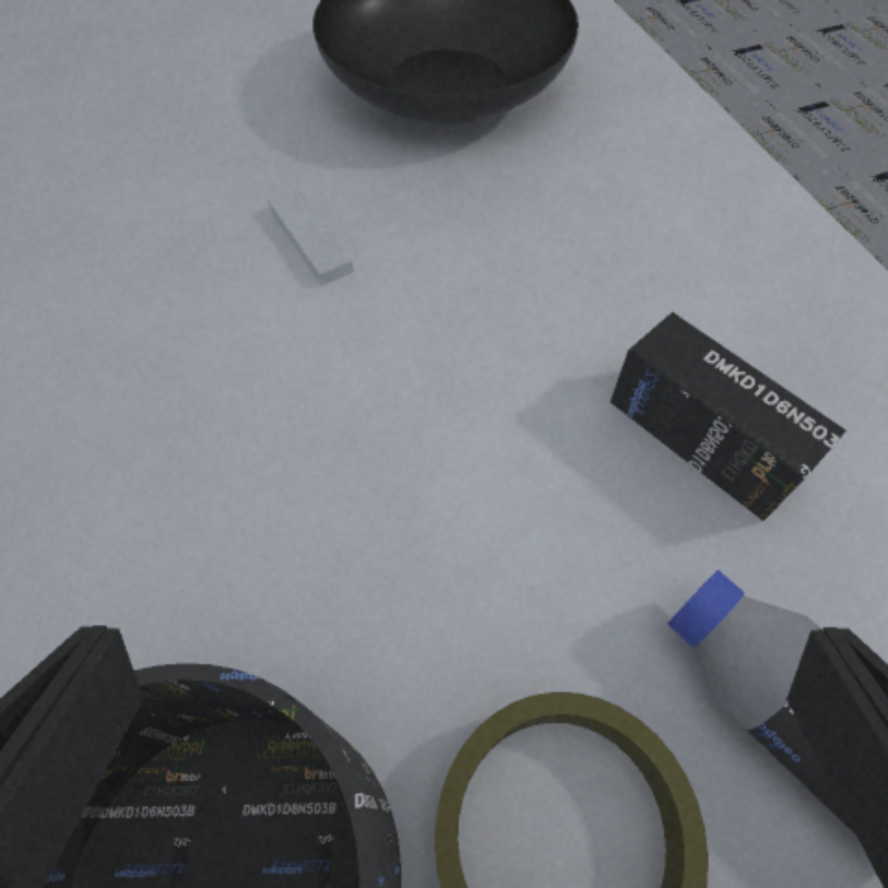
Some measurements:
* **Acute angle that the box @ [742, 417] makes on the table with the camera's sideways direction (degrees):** 47
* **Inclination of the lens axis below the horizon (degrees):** 60
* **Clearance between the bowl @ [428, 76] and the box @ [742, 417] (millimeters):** 188
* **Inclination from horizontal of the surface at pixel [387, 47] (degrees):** 29
